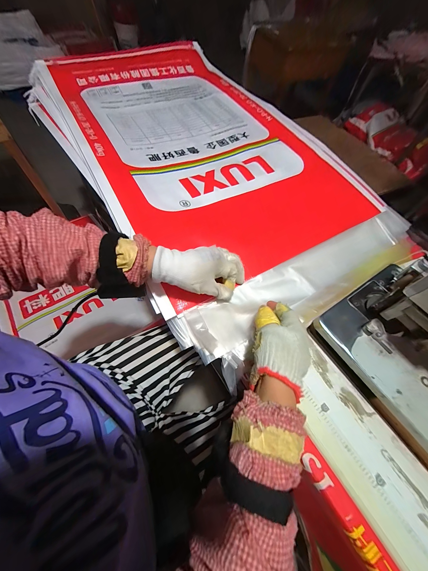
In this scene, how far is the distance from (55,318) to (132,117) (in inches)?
28.77

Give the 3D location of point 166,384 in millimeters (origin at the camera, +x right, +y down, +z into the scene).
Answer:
(-100, 207, 448)

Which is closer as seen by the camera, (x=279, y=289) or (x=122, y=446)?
(x=122, y=446)

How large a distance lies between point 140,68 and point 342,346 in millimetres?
990

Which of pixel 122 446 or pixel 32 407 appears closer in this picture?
pixel 32 407

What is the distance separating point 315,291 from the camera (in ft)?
1.29

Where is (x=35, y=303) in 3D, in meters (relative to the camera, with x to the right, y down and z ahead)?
(-0.717, 0.073, 0.853)

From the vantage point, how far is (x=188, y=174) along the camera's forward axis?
49.6cm

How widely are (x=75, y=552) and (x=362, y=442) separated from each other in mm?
354

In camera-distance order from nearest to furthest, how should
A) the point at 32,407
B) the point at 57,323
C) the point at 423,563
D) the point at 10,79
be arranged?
the point at 32,407, the point at 423,563, the point at 57,323, the point at 10,79

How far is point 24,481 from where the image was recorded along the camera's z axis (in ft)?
0.49

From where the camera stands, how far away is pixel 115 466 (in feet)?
0.62

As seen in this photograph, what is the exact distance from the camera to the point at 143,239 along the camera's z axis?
0.29 metres

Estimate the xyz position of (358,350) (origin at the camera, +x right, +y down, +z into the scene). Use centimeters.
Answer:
(22.2, 9.9, 32.7)

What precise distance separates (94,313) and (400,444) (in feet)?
2.92

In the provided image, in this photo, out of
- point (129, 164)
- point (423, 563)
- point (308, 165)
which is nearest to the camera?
point (423, 563)

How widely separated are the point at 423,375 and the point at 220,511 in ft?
1.10

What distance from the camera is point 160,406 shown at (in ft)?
1.47

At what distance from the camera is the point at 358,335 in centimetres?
33.9

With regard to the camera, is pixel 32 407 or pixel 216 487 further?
pixel 216 487

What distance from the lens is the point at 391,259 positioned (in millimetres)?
460

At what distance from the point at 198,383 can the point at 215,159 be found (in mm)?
912

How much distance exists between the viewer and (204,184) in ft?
1.56
